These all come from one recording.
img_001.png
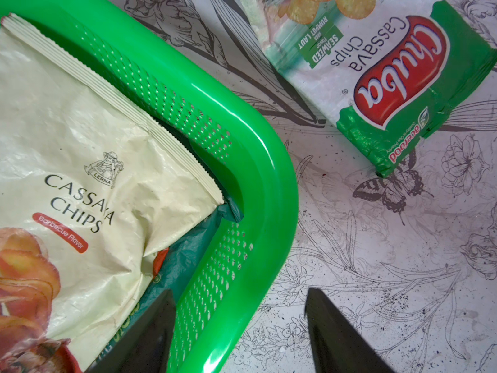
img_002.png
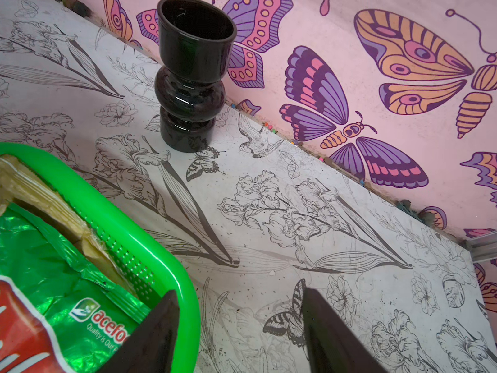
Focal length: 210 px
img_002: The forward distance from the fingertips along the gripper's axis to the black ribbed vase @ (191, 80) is 228mm.
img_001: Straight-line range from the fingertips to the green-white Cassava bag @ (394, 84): 240mm.
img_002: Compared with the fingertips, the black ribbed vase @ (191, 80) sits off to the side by 68mm left.
